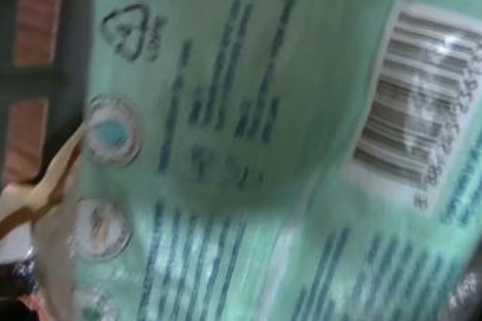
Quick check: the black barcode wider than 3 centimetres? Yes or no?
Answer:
no
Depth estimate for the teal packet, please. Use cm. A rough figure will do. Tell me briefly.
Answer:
The teal packet appears at a camera distance of 7 centimetres.
